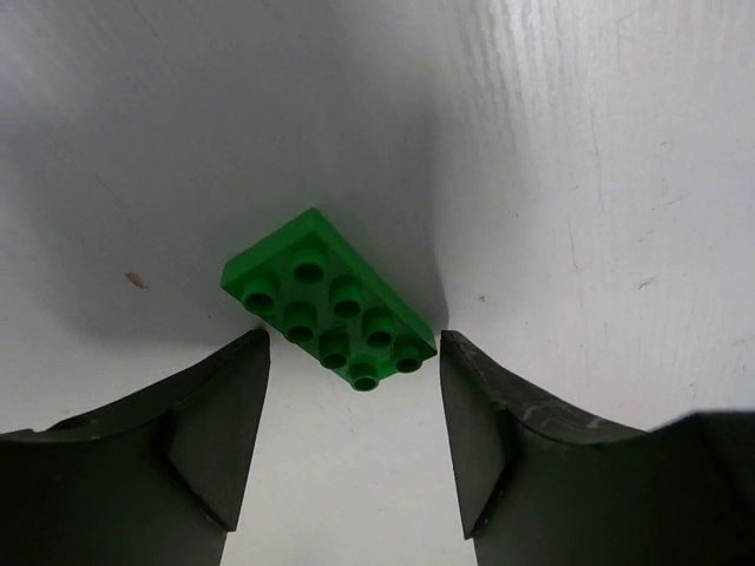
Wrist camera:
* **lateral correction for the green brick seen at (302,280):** Left
